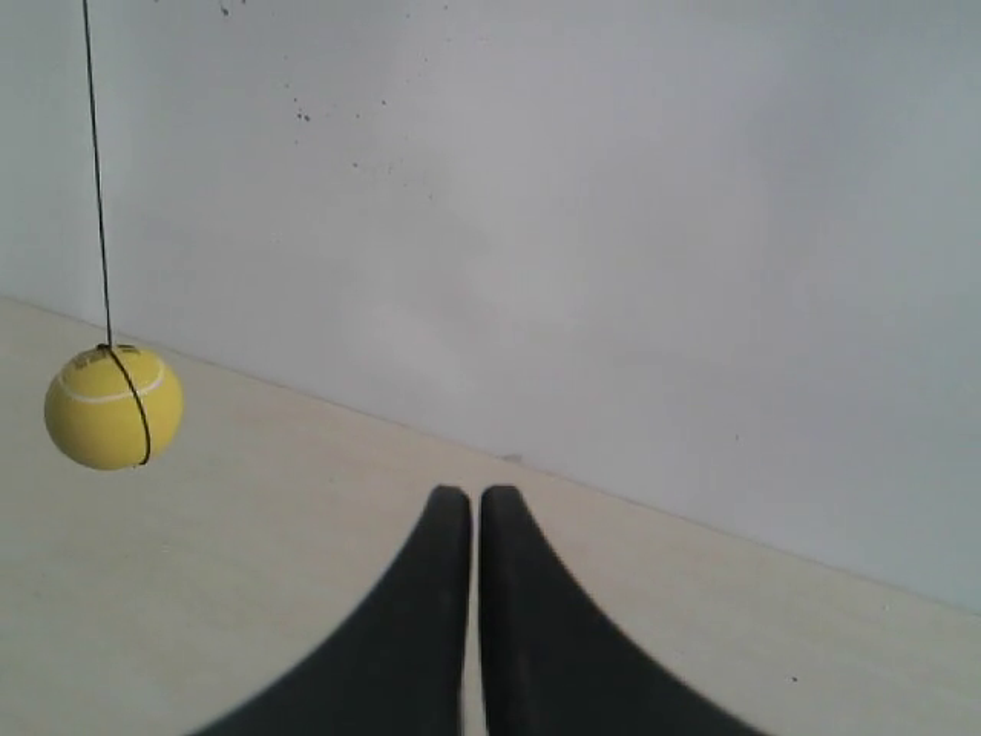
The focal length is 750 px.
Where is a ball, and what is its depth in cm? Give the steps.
Pixel: (114, 402)
Opposite edges: (114, 345), (114, 468)
Apparent size = 468 − 345 = 123 px
Real size ≈ 5.9 cm
Depth = focal length × real size ÷ apparent size = 750 × 5.9 ÷ 123 = 36.0 cm
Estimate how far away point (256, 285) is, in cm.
90.1
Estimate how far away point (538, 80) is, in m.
0.692
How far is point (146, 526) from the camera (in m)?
0.638
